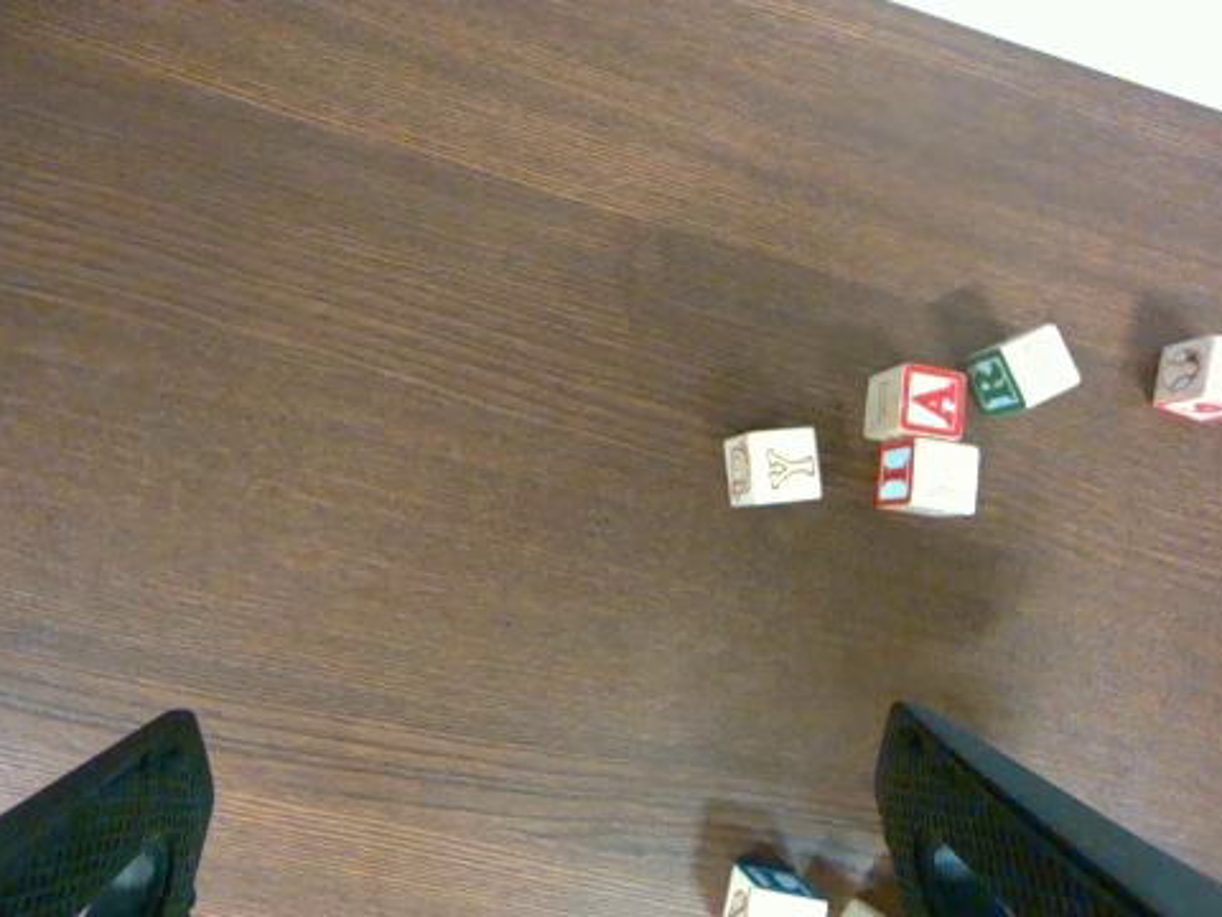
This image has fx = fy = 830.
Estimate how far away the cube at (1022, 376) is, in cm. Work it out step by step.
Actual size ≈ 3.3 cm
Edges: (1006, 339), (1036, 407)
Apparent size = √((1036 - 1006)² + (407 - 339)²) = 74 px
Distance = focal length · actual size / apparent size = 830 · 3.3 / 74 = 37.0 cm
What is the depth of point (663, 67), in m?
0.391
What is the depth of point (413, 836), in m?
0.340
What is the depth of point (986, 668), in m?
0.383
